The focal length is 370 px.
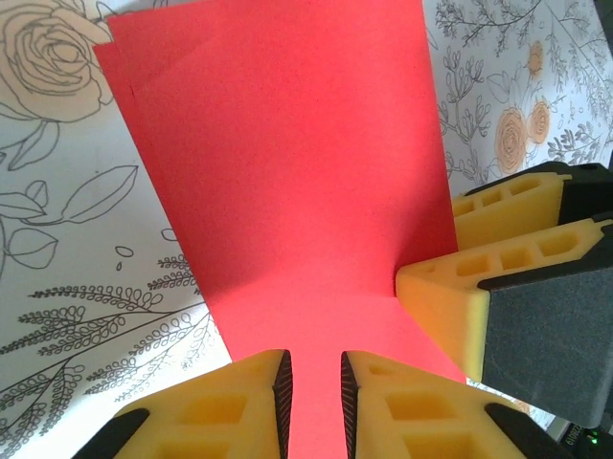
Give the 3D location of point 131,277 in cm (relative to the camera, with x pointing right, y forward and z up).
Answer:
(-4.7, 9.7, -1.3)

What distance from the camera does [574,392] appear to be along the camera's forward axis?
0.10 metres

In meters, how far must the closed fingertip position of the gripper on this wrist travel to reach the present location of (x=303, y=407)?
0.05

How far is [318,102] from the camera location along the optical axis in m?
0.11

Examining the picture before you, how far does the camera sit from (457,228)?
0.475 ft

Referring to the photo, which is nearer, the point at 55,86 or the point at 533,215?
the point at 55,86

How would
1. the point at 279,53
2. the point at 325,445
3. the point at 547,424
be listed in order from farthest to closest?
the point at 547,424 > the point at 325,445 > the point at 279,53

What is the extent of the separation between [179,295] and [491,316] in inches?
3.46

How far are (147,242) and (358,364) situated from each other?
0.06 meters

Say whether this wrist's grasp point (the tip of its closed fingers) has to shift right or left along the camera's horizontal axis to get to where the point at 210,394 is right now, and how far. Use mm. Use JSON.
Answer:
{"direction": "left", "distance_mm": 20}

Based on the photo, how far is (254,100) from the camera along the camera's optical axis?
0.341ft

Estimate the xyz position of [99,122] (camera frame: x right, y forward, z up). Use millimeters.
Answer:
(-51, 89, 26)

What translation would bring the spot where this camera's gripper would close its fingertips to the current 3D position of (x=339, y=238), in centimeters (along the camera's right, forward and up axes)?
(0.8, 3.1, 3.2)

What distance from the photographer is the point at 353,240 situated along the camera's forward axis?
0.13m

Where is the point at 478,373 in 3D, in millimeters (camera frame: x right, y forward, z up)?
(51, 113, -44)

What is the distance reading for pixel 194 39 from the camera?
0.10 m

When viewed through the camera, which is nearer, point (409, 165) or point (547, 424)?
point (409, 165)

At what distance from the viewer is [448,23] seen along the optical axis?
168 millimetres

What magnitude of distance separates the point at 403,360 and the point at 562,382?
0.06 meters

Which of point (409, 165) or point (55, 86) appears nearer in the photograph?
point (55, 86)

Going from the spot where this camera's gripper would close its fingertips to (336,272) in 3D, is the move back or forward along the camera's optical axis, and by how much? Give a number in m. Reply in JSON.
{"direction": "forward", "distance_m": 0.034}

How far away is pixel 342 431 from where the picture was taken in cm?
14.8

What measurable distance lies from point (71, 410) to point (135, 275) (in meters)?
0.04

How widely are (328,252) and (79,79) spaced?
8.3 centimetres

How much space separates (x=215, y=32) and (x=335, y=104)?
0.04 metres

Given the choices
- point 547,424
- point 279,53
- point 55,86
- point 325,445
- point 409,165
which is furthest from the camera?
point 547,424

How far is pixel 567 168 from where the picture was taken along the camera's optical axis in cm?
14.0
